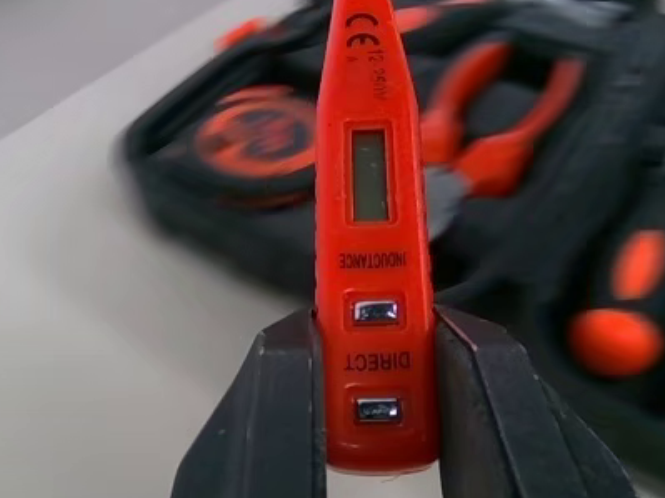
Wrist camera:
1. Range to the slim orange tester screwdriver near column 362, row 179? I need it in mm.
About 99 mm
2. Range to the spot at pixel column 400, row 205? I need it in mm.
About 97 mm
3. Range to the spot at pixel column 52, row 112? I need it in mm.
About 280 mm
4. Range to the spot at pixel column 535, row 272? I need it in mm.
About 181 mm
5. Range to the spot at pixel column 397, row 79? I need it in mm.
About 106 mm
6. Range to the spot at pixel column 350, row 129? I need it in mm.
About 102 mm
